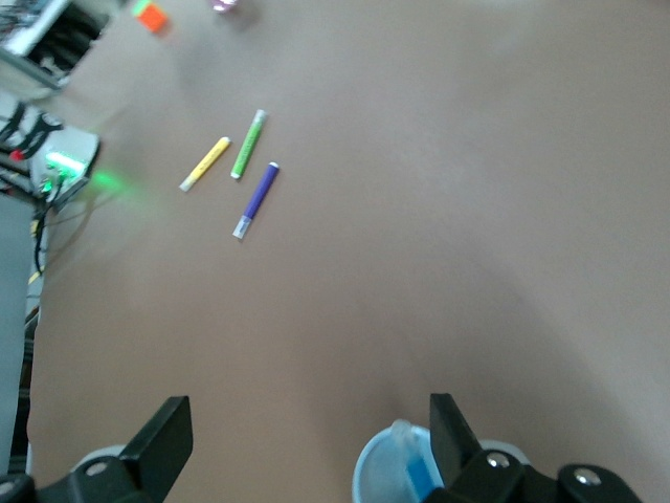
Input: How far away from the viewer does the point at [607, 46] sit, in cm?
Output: 42.7 centimeters.
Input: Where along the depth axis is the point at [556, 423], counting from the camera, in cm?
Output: 33.7 centimeters.
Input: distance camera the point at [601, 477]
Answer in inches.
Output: 3.6 inches.
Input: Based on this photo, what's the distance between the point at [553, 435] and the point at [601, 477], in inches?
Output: 11.4 inches.
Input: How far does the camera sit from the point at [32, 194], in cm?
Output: 108.5 centimeters.
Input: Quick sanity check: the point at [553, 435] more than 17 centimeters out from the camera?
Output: Yes.
